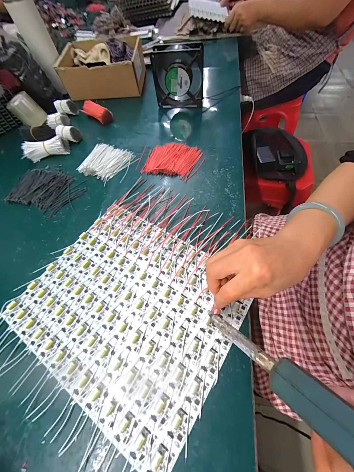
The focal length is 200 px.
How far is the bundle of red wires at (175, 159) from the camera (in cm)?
41.8
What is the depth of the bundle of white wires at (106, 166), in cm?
43.4
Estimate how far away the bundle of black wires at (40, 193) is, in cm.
40.7
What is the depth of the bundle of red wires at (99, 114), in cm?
52.0
